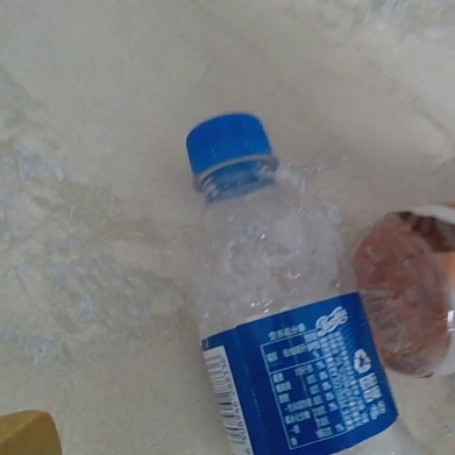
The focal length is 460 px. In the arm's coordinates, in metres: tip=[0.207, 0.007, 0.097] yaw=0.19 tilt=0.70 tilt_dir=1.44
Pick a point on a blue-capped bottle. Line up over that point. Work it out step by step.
Blue-capped bottle: at (285, 370)
Where the gripper would land: (245, 406)
Offset right in the image ≈ 0.010 m
Offset up in the image ≈ 0.010 m
Image right, in the arm's axes = (cos(yaw), sin(yaw)) = (cos(0.19), sin(0.19)) = (0.982, 0.189)
Image up, in the arm's axes = (-sin(yaw), cos(yaw)) = (-0.189, 0.982)
Move = offset right · image right + offset up · image up = 0.010 · (0.982, 0.189) + 0.010 · (-0.189, 0.982) = (0.008, 0.012) m
Goal = tip + move = (0.207, 0.007) + (0.008, 0.012) = (0.215, 0.019) m
Distance to move = √(0.008² + 0.012²) = 0.014 m
Lined up before moving (within 0.02 m)? 0.014 < 0.02, so yes
